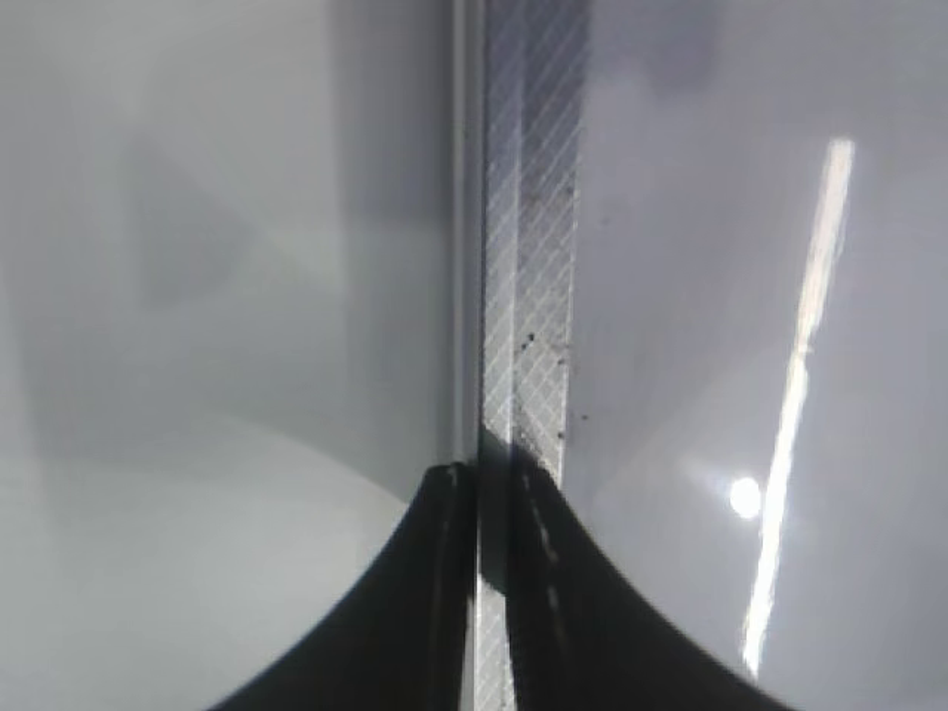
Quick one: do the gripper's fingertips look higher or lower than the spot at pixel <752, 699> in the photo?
Higher.
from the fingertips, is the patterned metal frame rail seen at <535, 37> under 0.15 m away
Yep.
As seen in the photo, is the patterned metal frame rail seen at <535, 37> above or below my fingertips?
Above.
